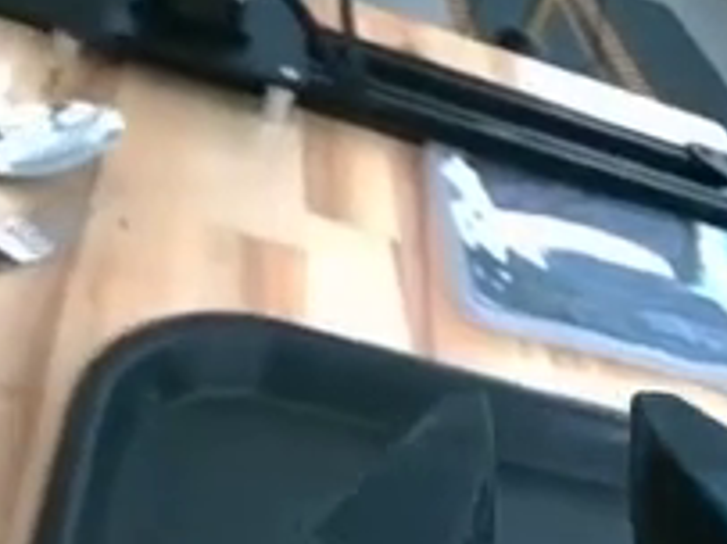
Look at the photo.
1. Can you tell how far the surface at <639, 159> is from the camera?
27.9 inches
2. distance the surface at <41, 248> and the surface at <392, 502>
15.2 inches
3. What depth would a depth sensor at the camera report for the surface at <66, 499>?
13.1 inches
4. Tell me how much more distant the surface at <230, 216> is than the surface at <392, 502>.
17.0 inches
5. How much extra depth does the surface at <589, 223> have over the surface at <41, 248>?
6.7 inches
